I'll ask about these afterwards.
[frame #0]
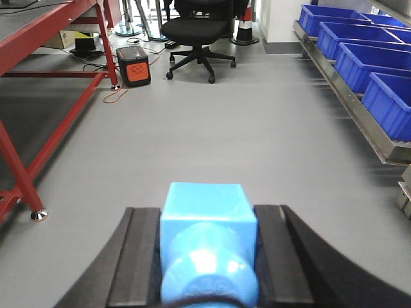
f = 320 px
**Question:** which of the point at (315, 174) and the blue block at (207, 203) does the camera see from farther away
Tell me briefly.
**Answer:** The point at (315, 174) sits farther back.

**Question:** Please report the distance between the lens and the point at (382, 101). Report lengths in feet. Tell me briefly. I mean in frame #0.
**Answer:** Roughly 4.8ft.

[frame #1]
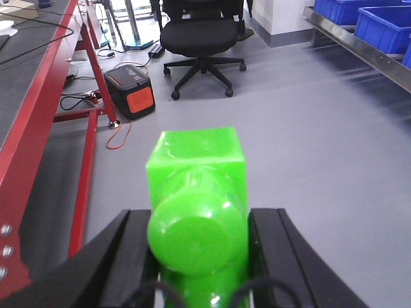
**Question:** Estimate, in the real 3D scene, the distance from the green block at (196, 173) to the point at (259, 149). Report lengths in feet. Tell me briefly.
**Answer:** Somewhere around 5.6ft.

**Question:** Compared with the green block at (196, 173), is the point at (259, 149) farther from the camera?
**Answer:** Yes

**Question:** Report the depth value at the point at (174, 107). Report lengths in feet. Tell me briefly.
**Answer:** Around 7.1ft.

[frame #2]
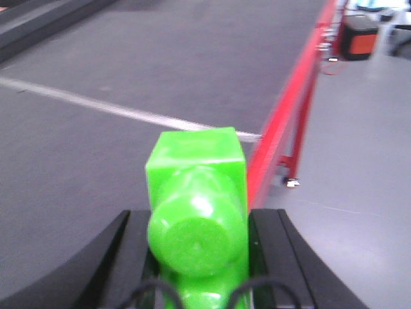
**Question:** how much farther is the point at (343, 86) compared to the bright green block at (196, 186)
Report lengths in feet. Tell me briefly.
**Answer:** Estimated 6.8ft.

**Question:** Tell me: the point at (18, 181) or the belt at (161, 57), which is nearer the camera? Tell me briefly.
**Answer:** It looks like the point at (18, 181) is nearer.

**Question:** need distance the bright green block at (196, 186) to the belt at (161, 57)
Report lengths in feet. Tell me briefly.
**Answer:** ~3.1ft

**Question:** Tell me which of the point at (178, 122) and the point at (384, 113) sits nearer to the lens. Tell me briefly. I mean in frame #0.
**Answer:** The point at (384, 113) is the nearer one.

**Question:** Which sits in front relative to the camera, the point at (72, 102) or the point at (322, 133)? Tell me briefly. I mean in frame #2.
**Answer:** It's the point at (72, 102).

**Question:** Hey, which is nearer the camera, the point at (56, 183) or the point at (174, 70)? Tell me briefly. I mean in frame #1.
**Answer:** The point at (56, 183) is in front.

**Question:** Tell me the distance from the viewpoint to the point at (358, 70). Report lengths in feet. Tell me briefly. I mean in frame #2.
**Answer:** 7.5ft from the camera.

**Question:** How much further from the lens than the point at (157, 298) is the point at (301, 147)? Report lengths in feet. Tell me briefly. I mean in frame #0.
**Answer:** Roughly 6.0ft farther from the camera.

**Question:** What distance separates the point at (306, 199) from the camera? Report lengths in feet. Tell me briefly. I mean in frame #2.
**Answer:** I'd estimate 4.9ft.

